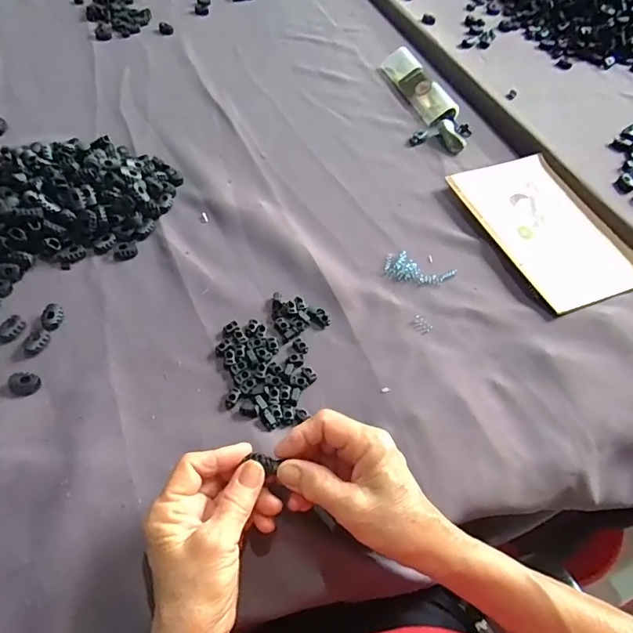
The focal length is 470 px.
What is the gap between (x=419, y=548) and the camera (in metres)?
0.282

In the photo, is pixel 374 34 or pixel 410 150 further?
pixel 374 34

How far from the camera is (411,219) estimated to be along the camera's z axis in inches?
21.09

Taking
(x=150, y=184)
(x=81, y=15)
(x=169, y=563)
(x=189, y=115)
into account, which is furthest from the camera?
(x=81, y=15)

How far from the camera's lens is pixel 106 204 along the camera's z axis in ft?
1.545

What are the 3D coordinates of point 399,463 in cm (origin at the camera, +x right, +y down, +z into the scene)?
(5.3, 9.4, 29.9)

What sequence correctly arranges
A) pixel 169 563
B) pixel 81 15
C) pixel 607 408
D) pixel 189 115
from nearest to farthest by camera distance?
pixel 169 563 → pixel 607 408 → pixel 189 115 → pixel 81 15

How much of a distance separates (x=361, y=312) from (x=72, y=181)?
1.039 feet

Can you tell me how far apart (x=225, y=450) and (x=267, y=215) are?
28.2 centimetres

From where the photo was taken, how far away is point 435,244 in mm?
517

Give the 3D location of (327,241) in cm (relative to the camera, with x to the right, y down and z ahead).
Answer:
(1.1, -7.9, 49.3)

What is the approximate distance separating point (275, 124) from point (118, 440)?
0.444 meters

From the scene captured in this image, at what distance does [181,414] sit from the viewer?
1.236ft

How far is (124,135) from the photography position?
57.0 cm

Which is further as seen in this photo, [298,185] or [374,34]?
[374,34]

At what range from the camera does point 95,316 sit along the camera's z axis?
0.420m

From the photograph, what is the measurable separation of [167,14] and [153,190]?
16.98 inches

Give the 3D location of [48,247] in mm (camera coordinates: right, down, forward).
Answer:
(-255, -66, 446)

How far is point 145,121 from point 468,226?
417 millimetres

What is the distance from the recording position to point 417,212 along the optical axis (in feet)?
1.785

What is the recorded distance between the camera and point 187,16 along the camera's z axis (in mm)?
754

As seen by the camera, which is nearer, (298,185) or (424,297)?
(424,297)

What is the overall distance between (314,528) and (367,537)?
5.9 centimetres
